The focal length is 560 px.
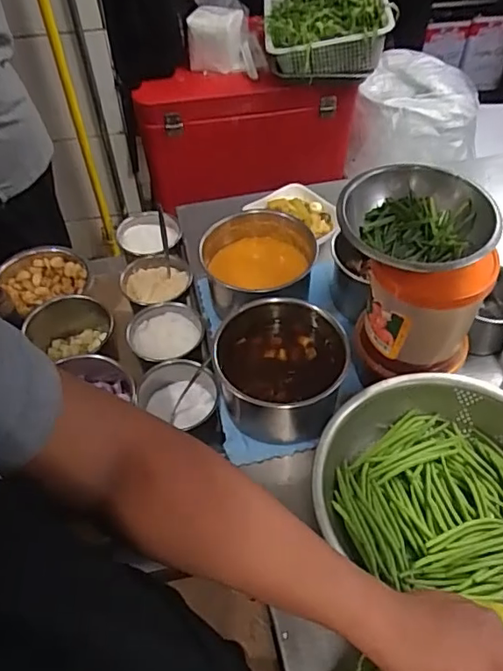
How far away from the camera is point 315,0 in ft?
5.628

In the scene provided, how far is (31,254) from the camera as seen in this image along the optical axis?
3.325 feet

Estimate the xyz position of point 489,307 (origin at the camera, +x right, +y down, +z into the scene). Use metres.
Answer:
(0.363, -0.043, 0.846)

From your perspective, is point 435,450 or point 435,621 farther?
point 435,450

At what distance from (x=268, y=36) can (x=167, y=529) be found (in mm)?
1581

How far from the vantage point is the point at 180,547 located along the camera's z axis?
417 mm

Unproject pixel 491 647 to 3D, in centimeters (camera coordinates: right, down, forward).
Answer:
(17.8, 23.2, 40.5)

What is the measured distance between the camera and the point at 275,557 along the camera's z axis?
419mm

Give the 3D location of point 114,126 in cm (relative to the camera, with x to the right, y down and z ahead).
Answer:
(-41.3, -62.9, 171.2)

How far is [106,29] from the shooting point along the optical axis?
1533 millimetres

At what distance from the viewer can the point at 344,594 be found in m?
0.413

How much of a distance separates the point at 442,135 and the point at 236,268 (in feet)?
3.902

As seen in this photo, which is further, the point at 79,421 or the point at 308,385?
the point at 308,385

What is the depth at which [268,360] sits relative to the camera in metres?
0.756

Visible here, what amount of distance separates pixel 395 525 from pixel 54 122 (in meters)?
1.483

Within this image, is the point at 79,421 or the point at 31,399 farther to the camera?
the point at 79,421

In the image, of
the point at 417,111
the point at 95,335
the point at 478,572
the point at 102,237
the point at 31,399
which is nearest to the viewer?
the point at 31,399

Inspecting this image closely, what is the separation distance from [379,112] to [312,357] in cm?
135.4

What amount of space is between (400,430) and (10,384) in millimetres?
531

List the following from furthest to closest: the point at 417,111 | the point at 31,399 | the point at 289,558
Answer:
the point at 417,111 → the point at 289,558 → the point at 31,399

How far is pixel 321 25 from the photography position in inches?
63.50

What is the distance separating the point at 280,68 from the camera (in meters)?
1.617

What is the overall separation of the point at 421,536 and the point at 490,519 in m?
0.083
